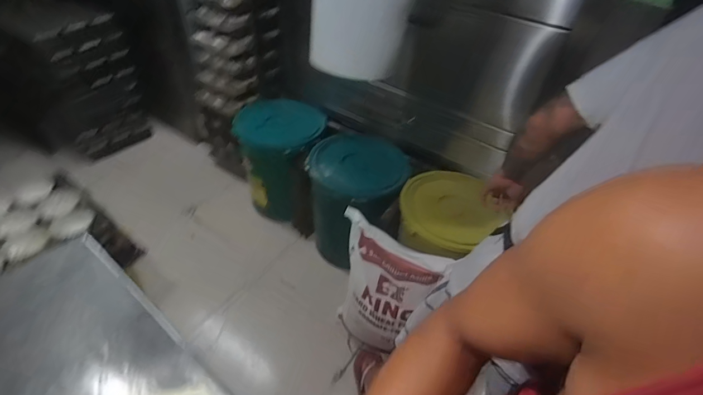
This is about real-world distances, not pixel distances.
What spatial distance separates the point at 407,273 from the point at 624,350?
40.33 inches

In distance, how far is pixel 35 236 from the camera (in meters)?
0.958

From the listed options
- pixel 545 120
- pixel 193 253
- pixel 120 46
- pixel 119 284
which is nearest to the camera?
pixel 545 120

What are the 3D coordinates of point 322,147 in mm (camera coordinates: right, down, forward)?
(-131, -223, 1640)

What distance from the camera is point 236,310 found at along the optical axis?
165.9cm

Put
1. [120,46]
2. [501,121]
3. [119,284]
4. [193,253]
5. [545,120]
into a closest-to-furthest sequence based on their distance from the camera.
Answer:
[545,120]
[119,284]
[501,121]
[193,253]
[120,46]

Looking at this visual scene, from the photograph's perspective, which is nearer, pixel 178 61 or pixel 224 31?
pixel 224 31

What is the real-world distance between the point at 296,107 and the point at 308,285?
2.939 ft

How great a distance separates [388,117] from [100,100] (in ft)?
5.963

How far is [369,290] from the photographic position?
1.295m

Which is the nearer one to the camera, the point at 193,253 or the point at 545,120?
the point at 545,120

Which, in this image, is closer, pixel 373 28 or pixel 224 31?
pixel 373 28

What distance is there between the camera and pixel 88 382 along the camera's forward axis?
63.6cm

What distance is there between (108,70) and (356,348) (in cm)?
205.7

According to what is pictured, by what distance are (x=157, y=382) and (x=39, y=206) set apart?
708 mm

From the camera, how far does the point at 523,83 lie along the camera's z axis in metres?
1.335

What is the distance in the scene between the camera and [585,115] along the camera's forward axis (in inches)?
23.23

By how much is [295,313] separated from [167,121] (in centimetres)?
164.4

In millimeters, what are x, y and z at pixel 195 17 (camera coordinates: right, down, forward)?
(-761, -878, 1789)

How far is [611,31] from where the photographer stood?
1134 mm

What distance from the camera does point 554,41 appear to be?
118.1cm

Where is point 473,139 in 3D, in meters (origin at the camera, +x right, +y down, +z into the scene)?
(0.511, -0.241, 1.531)

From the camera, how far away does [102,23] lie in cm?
191.1
